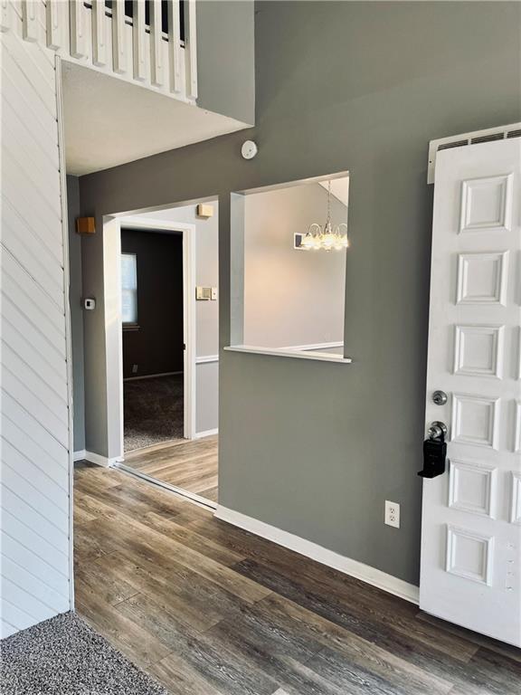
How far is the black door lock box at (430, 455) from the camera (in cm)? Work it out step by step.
Edge pixels: (437, 437), (430, 479)
Real size ≈ 18.2 cm
Apparent size = √((437 - 430)² + (479 - 437)²) = 43 px
Focal length ≈ 510 px
Distance = focal length × real size / apparent size = 510 × 18.2 / 43 = 215.9 cm
